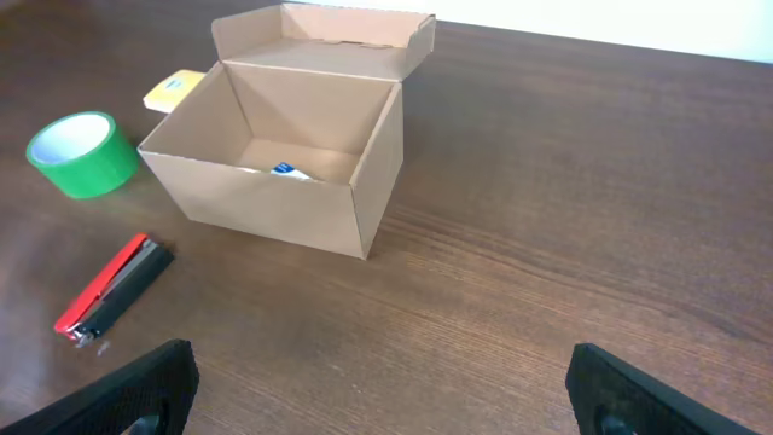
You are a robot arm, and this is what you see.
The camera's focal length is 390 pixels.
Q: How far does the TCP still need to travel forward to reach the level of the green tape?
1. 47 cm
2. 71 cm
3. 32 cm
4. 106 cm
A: 3
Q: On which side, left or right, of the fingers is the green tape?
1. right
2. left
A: 2
